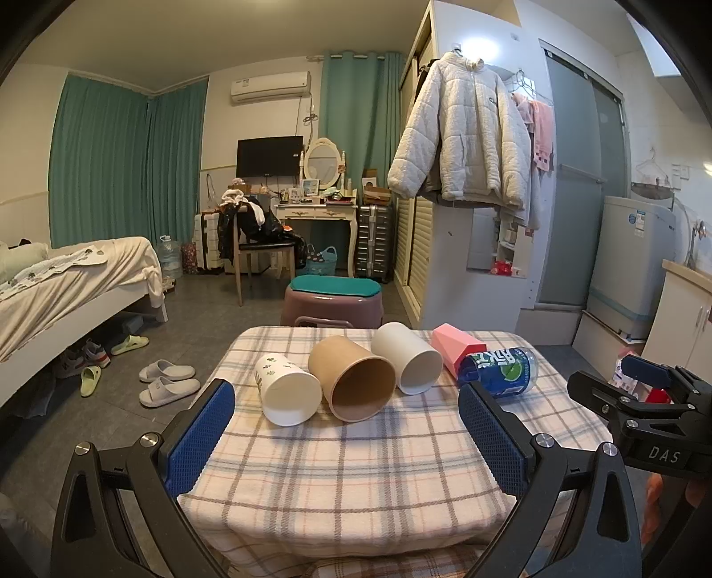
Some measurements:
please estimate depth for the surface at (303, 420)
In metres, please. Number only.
0.30

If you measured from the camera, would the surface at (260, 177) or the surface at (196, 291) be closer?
surface at (196, 291)

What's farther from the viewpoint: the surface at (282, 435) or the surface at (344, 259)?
surface at (344, 259)

